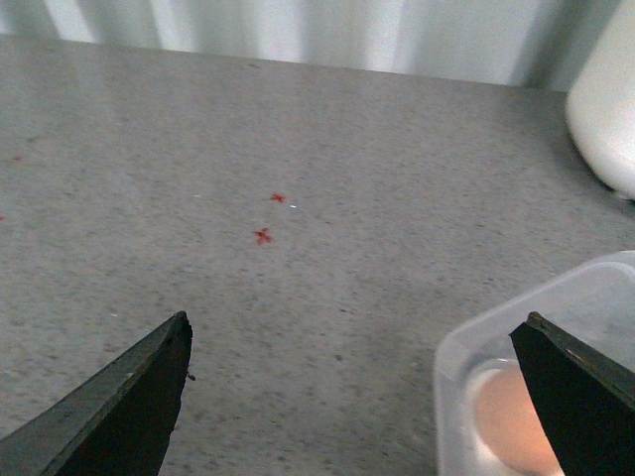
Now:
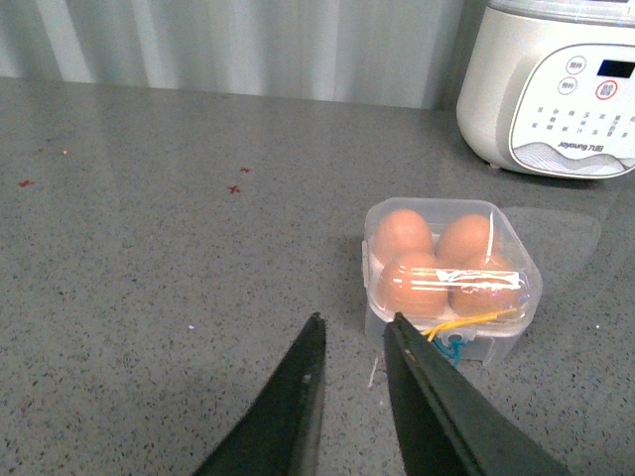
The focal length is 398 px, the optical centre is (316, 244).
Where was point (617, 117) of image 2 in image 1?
out of view
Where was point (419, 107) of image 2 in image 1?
[506, 84]
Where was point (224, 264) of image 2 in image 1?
[246, 395]
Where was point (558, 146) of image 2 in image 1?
out of view
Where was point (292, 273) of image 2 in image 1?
[345, 419]
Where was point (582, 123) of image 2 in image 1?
out of view
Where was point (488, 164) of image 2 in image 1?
[612, 191]
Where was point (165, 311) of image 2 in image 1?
out of view
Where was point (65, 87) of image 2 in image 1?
[63, 50]
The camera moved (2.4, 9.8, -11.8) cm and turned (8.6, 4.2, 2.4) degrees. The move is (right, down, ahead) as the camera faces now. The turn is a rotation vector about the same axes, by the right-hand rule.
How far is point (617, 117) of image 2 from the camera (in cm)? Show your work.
Match in image 1: out of view, so can't triangulate
Depth by eye ≈ 39.8 cm
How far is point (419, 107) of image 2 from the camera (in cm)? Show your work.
Match in image 1: (506, 84)
Lens distortion: small
With the camera's turn undone = (506, 84) rotated by (-8.6, -4.2, -2.4) degrees = (458, 147)
Parallax in y = 147 − 107 = 40 px
Pixels from centre = 147 − 244 = -97 px
Depth = (focal length × move down − pixels from centre × move ahead) / parallax = (398 × 9.8 − (-97) × (-11.8)) / 40 = (3900.4 − 1144.6) / 40 = 2755.8 / 40 = 68.9 cm
